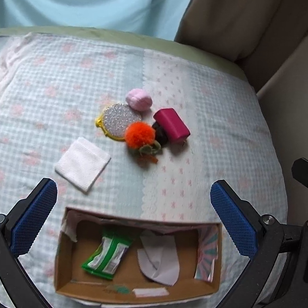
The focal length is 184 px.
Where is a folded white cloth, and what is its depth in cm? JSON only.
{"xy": [83, 168], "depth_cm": 41.6}
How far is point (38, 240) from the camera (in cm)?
31.2
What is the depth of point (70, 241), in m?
0.301
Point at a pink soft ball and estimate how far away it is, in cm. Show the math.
Pixel: (139, 99)
Edges: (129, 91), (149, 110)
Size in pixels = √((149 − 129)² + (110 − 91)²) = 28 px
Actual size ≈ 7.7 cm
Distance from the camera = focal length × actual size / size in pixels = 184 × 7.7 / 28 = 50.6 cm
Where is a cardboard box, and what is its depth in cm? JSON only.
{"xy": [63, 270], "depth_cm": 24.4}
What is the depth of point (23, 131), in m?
0.425
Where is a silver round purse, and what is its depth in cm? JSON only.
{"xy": [118, 121], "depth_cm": 48.1}
